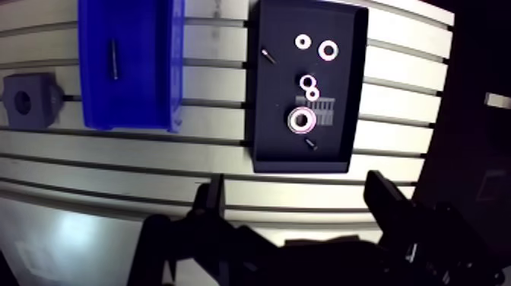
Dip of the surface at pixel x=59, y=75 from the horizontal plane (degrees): 0
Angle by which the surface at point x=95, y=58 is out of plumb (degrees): 4
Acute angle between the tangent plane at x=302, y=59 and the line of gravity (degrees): 89
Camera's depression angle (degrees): 67
